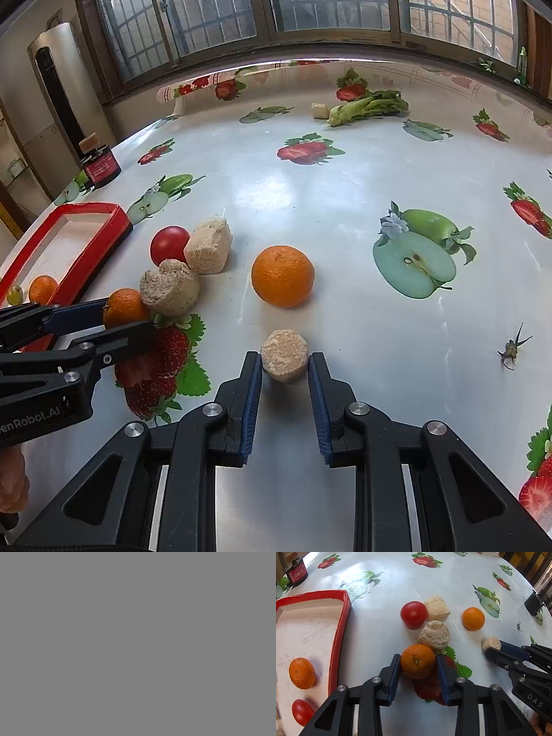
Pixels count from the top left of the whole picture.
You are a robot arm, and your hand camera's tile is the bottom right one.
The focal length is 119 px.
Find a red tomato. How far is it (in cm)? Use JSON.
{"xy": [414, 614], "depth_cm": 13.5}
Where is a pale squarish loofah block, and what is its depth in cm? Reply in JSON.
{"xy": [437, 608], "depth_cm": 14.5}
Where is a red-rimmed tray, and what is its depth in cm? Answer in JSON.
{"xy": [340, 623], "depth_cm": 10.7}
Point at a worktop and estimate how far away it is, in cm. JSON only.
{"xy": [395, 564], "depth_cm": 23.1}
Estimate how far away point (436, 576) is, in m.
0.228
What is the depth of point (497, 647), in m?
0.136
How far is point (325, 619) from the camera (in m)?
0.133
